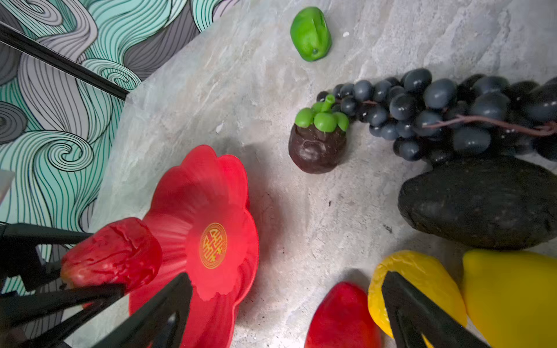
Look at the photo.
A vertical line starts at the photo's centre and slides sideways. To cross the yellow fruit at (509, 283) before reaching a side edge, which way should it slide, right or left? Right
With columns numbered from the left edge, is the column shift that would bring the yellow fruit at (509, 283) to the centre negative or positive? Negative
